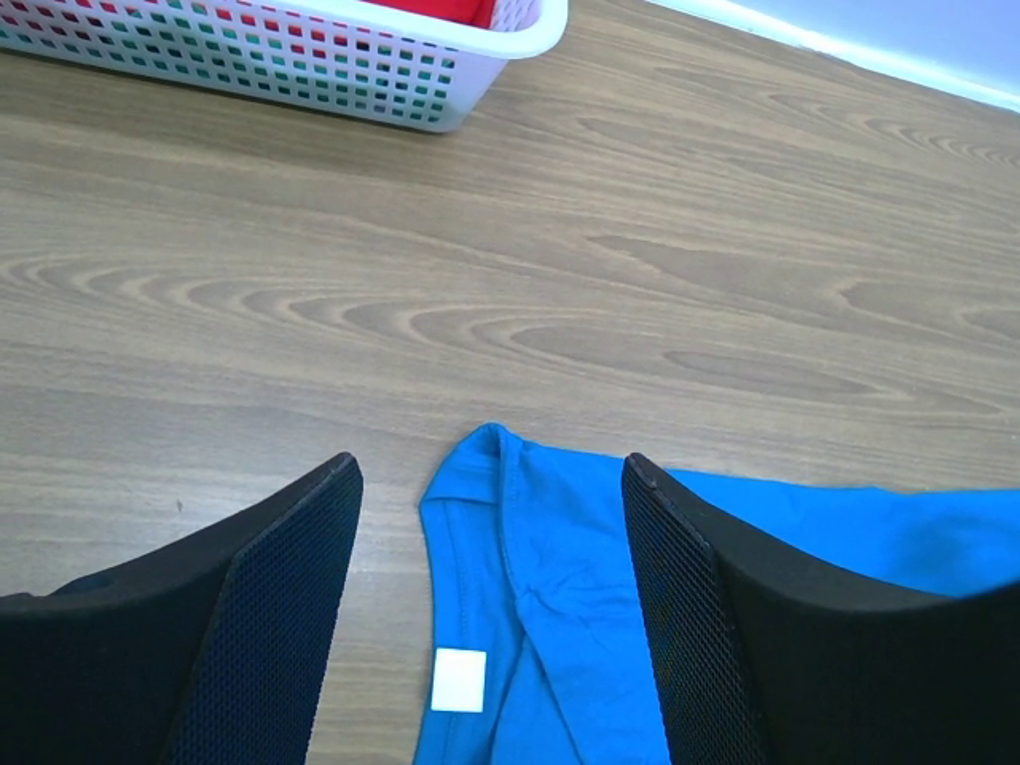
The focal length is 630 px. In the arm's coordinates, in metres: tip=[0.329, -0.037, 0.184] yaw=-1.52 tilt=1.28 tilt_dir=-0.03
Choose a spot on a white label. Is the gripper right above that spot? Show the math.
White label: pixel (458, 676)
Spot straight below the gripper: (409, 560)
Gap right in the picture ≈ 0.024 m
Gap up in the picture ≈ -0.051 m
Picture right, in the arm's axes = (cos(yaw), sin(yaw)) = (cos(-1.52), sin(-1.52)) = (0.051, -0.999)
Picture up, in the arm's axes = (-sin(yaw), cos(yaw)) = (0.999, 0.051)
Move = gap right · picture right + gap up · picture up = 0.024 · (0.051, -0.999) + (-0.051) · (0.999, 0.051) = (-0.050, -0.027) m
New position = tip + move = (0.329, -0.037) + (-0.050, -0.027) = (0.279, -0.064) m
Length of the move = √((-0.050)² + (-0.027)²) = 0.057 m
Lined up (within 0.02 m)? 0.057 ≥ 0.02, so no
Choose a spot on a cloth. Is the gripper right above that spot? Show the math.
Cloth: pixel (521, 517)
Spot straight below the gripper: (409, 560)
Gap right in the picture ≈ 0.054 m
Gap up in the picture ≈ 0.022 m
Picture right, in the arm's axes = (cos(yaw), sin(yaw)) = (cos(-1.52), sin(-1.52)) = (0.051, -0.999)
Picture up, in the arm's axes = (-sin(yaw), cos(yaw)) = (0.999, 0.051)
Move = gap right · picture right + gap up · picture up = 0.054 · (0.051, -0.999) + 0.022 · (0.999, 0.051) = (0.025, -0.053) m
New position = tip + move = (0.329, -0.037) + (0.025, -0.053) = (0.354, -0.090) m
Length of the move = √(0.025² + (-0.053)²) = 0.059 m
Lined up (within 0.02 m)? 0.059 ≥ 0.02, so no
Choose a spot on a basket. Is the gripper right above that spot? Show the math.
Basket: pixel (341, 56)
Spot straight below the gripper: (409, 560)
Gap right in the picture ≈ -0.056 m
Gap up in the picture ≈ 0.231 m
Picture right, in the arm's axes = (cos(yaw), sin(yaw)) = (cos(-1.52), sin(-1.52)) = (0.051, -0.999)
Picture up, in the arm's axes = (-sin(yaw), cos(yaw)) = (0.999, 0.051)
Move = gap right · picture right + gap up · picture up = -0.056 · (0.051, -0.999) + 0.231 · (0.999, 0.051) = (0.228, 0.068) m
New position = tip + move = (0.329, -0.037) + (0.228, 0.068) = (0.557, 0.031) m
Length of the move = √(0.228² + 0.068²) = 0.238 m
Lined up (within 0.02 m)? 0.238 ≥ 0.02, so no
